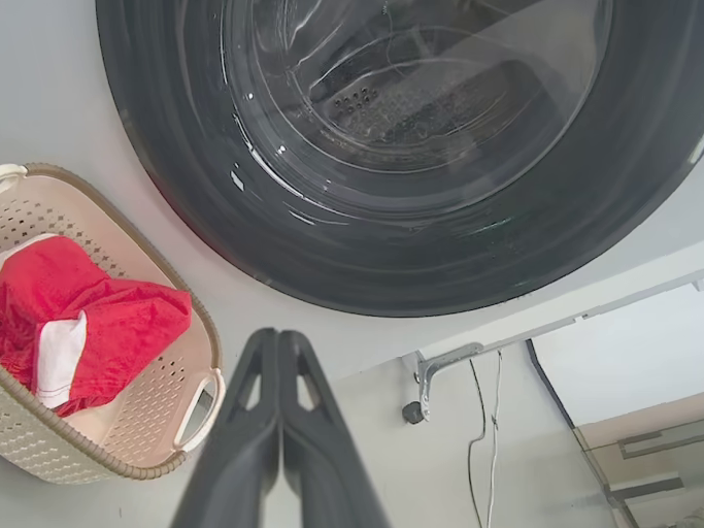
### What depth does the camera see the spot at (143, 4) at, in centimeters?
Around 36 centimeters

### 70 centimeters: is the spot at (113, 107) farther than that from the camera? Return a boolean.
False

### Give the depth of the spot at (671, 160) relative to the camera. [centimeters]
Around 40 centimeters

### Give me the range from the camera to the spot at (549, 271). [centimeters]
Around 47 centimeters

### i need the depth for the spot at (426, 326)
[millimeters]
Around 529 millimeters

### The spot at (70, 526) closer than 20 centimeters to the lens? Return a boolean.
False

